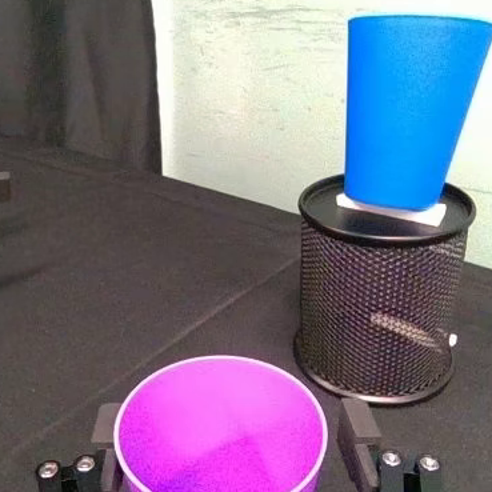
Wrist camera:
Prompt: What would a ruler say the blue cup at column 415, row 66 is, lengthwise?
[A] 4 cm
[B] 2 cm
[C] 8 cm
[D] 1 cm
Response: C

